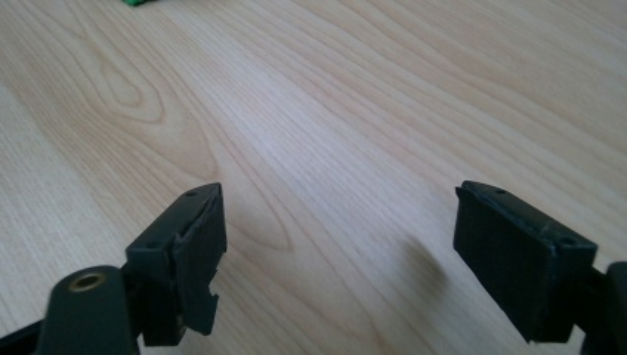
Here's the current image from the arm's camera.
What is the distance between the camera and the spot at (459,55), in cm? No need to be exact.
17
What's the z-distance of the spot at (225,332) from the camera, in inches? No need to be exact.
4
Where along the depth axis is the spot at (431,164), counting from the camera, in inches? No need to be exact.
5
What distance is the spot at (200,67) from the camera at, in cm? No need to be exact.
16
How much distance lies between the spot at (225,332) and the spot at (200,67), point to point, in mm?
121
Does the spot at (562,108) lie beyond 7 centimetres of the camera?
Yes
